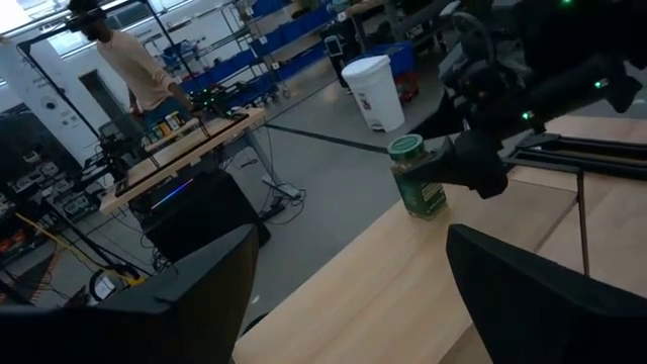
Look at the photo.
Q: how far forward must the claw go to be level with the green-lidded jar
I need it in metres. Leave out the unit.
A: 0.288
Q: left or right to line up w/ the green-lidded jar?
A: right
